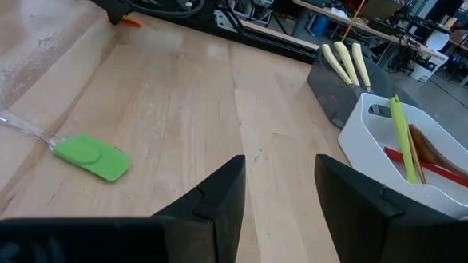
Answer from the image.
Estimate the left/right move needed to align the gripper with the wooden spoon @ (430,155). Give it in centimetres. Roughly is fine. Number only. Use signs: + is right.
23

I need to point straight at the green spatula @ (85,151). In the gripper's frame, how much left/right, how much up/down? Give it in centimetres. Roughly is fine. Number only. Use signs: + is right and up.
(-16, -5)

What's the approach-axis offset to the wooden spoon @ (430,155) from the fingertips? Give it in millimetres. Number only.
218

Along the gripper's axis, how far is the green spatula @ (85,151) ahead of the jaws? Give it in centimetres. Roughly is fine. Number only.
11

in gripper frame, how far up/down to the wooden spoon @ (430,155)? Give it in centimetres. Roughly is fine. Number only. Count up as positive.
-11

